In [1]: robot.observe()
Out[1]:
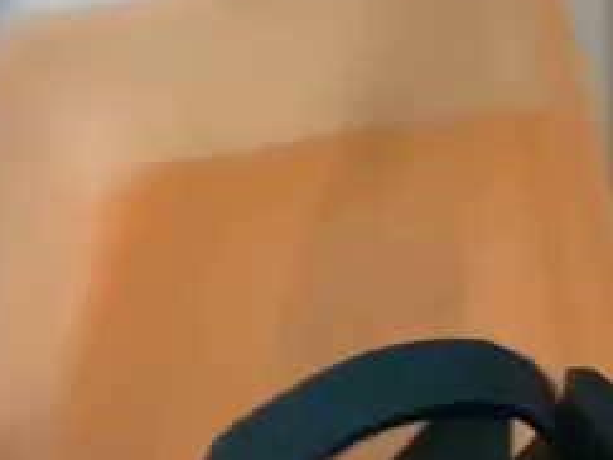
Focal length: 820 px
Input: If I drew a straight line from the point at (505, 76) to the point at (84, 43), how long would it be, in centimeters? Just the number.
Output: 14.6
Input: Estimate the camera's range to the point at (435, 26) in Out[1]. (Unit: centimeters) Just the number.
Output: 28.7
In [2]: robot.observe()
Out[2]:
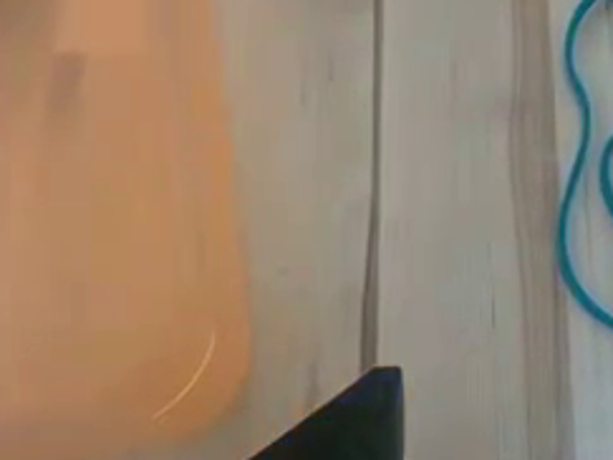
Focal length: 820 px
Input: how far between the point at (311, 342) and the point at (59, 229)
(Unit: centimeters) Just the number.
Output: 7.0
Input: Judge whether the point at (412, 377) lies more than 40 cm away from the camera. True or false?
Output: False.
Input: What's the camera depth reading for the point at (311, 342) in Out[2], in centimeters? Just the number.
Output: 18.9
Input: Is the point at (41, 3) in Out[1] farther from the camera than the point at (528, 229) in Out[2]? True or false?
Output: True.
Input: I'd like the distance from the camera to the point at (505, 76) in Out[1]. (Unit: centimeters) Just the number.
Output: 29.4
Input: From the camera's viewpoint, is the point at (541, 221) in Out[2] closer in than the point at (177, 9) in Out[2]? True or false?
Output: True.
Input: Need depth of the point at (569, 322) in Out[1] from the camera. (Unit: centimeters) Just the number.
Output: 23.2
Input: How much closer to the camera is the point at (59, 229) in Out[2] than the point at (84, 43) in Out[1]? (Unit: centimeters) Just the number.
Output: 8.3
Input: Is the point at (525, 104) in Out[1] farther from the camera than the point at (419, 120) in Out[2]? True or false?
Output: True.
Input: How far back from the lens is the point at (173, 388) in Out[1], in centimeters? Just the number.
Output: 26.0
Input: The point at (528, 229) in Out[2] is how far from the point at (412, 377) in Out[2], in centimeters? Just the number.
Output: 4.4
